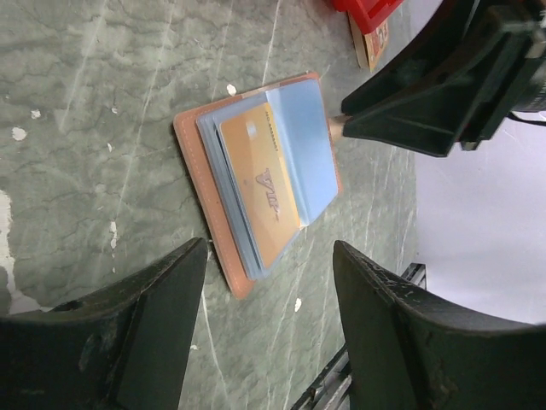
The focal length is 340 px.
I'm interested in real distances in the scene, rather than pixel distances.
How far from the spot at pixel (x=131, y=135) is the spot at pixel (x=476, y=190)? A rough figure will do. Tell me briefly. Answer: It's about 608 mm.
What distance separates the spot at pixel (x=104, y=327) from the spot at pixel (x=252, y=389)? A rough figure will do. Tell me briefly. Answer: The distance is about 174 mm.
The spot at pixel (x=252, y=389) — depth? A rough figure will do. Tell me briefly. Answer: Depth: 209 mm.
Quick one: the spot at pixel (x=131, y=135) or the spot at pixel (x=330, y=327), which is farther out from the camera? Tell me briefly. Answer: Probably the spot at pixel (x=330, y=327).
